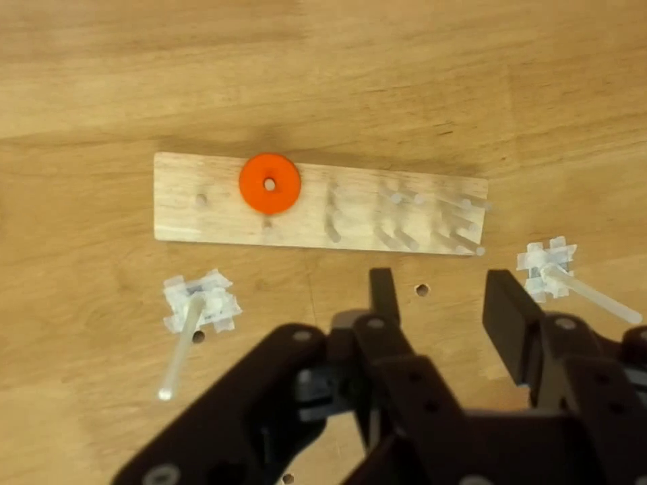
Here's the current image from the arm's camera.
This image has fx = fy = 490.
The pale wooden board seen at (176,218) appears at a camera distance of 0.307 m.
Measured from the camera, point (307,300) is 0.343 m away.
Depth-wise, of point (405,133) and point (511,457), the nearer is point (511,457).
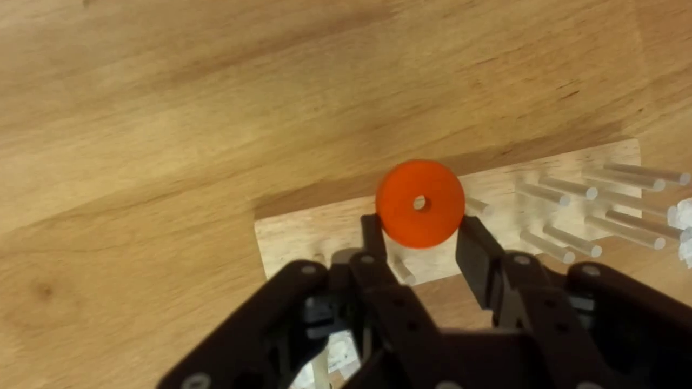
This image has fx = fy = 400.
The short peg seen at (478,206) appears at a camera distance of 0.201 m.
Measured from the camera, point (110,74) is 0.178 m away.
